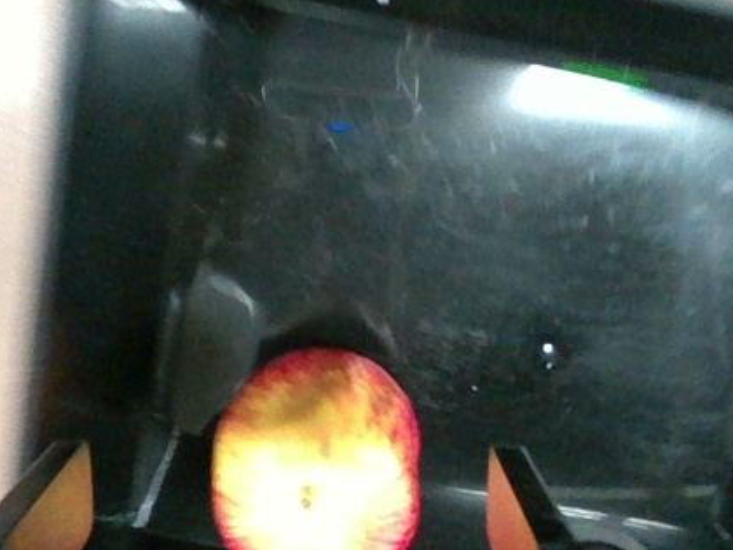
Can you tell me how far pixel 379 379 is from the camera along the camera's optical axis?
0.789 feet

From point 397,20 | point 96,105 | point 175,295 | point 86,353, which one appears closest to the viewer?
point 96,105

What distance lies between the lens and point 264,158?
0.246 meters

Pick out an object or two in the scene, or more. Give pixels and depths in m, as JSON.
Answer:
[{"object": "apple", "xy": [316, 474], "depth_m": 0.203}]

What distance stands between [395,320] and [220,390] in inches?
2.94

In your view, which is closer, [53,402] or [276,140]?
[53,402]

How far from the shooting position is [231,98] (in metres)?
0.240

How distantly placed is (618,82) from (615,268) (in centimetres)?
6.8

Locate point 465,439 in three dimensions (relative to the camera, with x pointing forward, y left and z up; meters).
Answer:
(0.276, -0.039, -0.065)

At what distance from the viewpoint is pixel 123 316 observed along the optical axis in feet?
0.716

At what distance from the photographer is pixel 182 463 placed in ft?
0.908

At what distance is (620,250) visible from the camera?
0.845 feet

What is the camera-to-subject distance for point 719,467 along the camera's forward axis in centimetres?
28.1

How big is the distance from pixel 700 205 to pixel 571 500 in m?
0.127

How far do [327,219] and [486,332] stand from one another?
0.247ft

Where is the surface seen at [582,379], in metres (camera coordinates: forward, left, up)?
(0.270, -0.083, -0.040)

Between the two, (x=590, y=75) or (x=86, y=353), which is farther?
(x=590, y=75)

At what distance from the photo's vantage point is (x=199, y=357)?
26.6 cm
